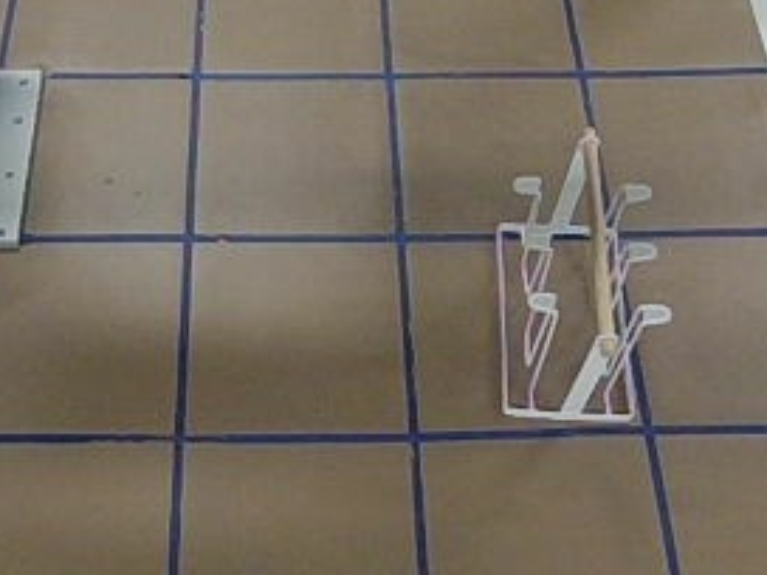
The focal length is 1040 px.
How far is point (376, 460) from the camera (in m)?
1.048
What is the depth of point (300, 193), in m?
1.213
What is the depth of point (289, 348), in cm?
111.3
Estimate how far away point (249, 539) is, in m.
1.009
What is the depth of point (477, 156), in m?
1.232
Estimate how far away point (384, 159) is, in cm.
123.1
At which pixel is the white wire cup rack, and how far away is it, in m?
(568, 328), 1.117 m
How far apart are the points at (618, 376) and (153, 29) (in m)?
0.719
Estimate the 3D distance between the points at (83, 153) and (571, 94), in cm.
59.8
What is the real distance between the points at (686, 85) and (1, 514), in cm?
94.2
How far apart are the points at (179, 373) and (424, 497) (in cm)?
28.4
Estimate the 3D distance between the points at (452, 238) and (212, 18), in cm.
44.2
